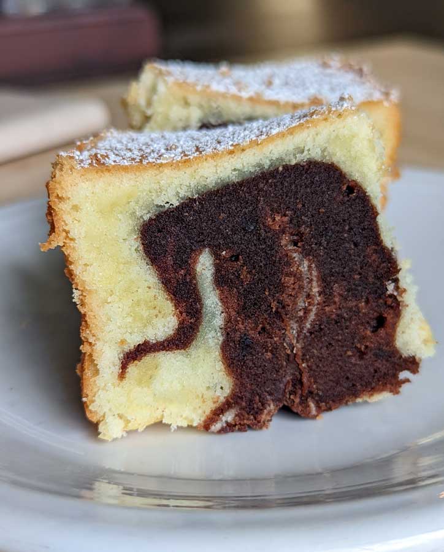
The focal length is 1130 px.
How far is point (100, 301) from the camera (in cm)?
22.8
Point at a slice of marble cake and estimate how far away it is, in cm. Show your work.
Position in the image: (232, 271)
Edge pixels: (42, 246), (410, 283)
Size in the image = sqrt((410 - 42)**2 + (283 - 246)**2) = 370 px
Actual size ~ 7.5 cm
Distance from the camera = focal length * actual size / size in the image = 1130 * 7.5 / 370 = 22.9 cm
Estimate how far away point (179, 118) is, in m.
0.284
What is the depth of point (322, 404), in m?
0.235
